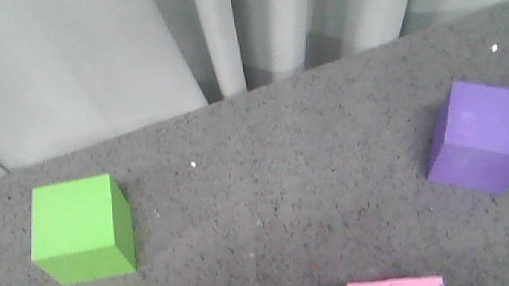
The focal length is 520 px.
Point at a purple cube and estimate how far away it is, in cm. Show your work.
Pixel: (483, 132)
Edges: (476, 188), (491, 87)
Apparent size = sqrt((491 - 476)**2 + (188 - 87)**2) = 102 px
Physical size ~ 7.8 cm
Depth = focal length * physical size / apparent size = 520 * 7.8 / 102 = 39.8 cm
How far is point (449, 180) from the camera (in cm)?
42.6
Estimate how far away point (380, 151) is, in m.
0.46
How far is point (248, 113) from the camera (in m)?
0.49
